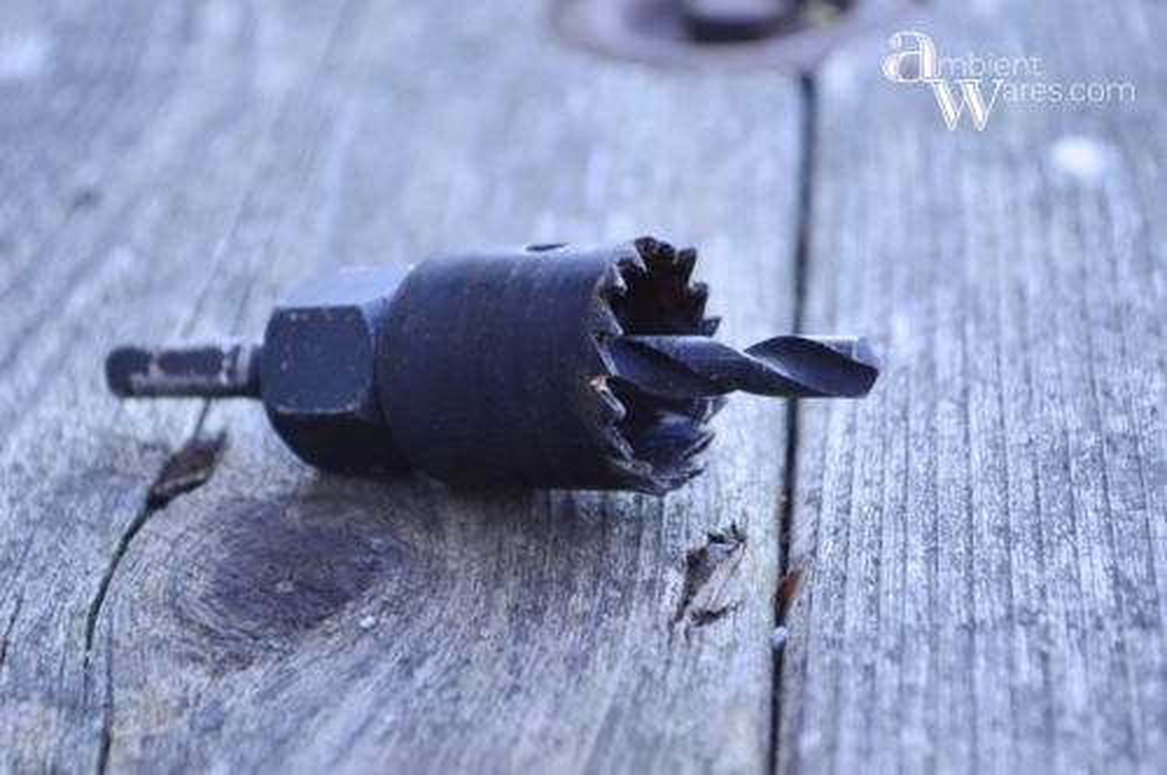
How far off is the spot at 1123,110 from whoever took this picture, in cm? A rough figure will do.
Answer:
It's roughly 39 cm from the lens.
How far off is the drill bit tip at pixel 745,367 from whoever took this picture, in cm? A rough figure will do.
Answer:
It's roughly 28 cm from the lens.
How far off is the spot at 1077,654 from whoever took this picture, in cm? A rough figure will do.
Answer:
It's roughly 27 cm from the lens.
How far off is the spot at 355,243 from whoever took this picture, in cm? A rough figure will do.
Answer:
It's roughly 38 cm from the lens.
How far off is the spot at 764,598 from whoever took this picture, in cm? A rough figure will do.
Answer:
It's roughly 29 cm from the lens.
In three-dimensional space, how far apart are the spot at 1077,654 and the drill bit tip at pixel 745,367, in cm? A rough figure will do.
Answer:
That's roughly 5 cm.
